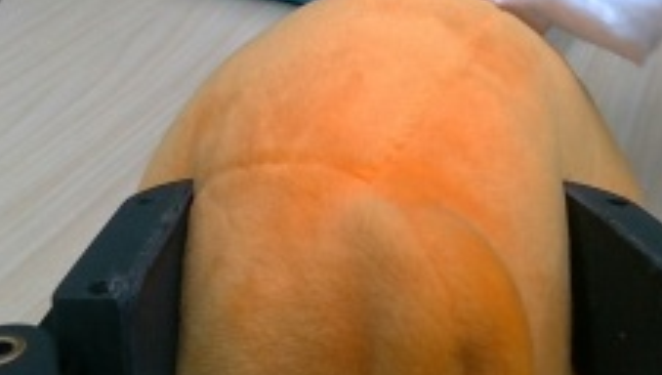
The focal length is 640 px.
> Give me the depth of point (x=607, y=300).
8.3cm
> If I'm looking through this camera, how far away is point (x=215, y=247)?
8.2cm
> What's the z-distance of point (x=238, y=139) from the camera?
8.7cm
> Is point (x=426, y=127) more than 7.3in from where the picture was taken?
nope
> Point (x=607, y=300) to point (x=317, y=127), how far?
4.4cm
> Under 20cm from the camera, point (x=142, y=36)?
nope
